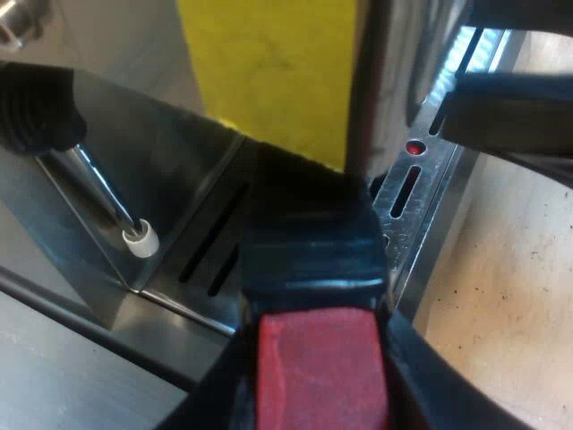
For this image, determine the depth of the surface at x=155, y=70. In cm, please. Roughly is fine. 9 cm
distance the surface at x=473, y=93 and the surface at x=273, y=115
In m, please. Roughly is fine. 0.10 m
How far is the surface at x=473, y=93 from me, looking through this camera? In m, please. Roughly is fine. 0.16 m
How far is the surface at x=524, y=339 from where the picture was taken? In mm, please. 303 mm
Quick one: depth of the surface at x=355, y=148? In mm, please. 78 mm
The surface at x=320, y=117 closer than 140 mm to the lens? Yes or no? Yes
